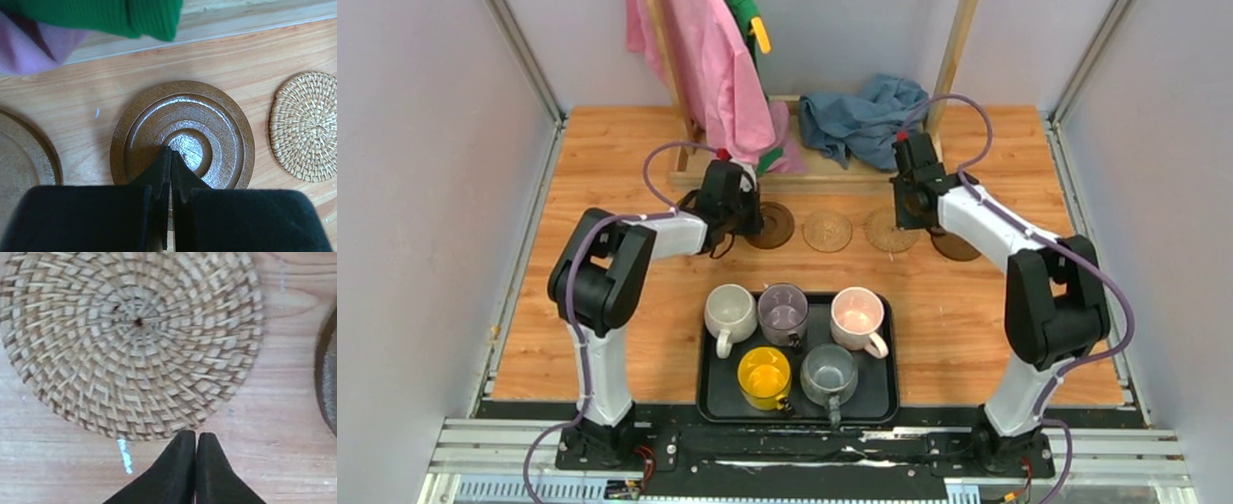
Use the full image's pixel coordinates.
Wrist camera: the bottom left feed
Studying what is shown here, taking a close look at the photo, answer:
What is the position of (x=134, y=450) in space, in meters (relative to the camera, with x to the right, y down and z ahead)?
(-0.015, 0.033, 0.219)

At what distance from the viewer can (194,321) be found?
201mm

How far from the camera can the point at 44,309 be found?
0.200 meters

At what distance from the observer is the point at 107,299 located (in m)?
0.198

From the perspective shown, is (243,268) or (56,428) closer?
(243,268)

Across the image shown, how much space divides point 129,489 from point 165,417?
0.375 feet

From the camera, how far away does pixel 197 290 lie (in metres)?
0.197

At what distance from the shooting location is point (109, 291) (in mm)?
198

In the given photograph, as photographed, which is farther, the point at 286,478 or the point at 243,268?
the point at 286,478

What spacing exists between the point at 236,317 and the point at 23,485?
0.400ft

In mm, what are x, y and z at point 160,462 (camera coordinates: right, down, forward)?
(-2, 20, 117)

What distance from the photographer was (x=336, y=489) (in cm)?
22.4

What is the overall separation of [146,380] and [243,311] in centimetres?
5.0

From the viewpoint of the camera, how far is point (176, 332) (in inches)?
7.93

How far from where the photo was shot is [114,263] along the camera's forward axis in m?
0.195

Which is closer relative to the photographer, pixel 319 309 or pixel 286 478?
pixel 319 309

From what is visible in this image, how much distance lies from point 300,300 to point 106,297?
8.1 cm
